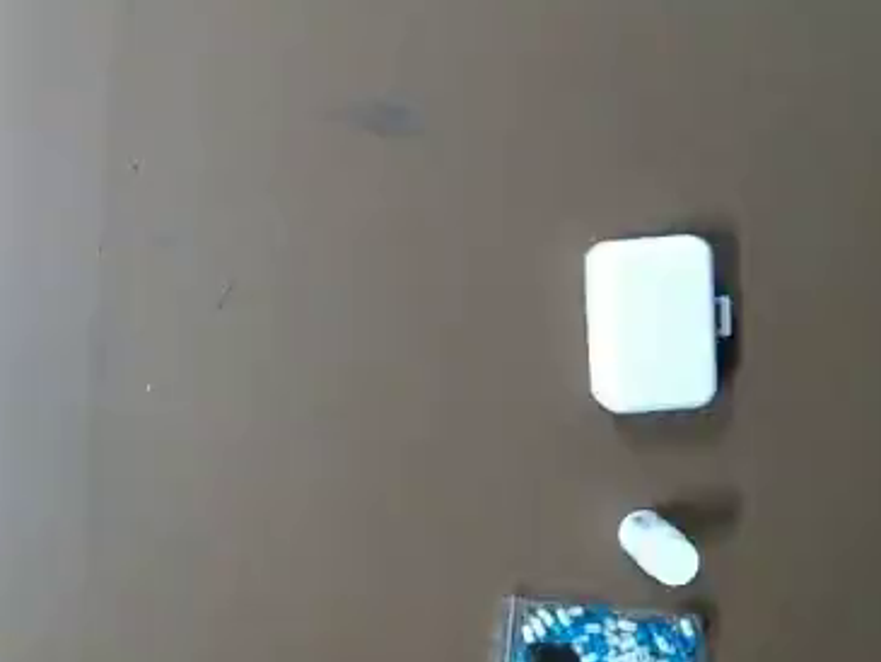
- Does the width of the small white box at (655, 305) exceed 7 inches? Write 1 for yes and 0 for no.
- 0
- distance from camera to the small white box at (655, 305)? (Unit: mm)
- ~572 millimeters
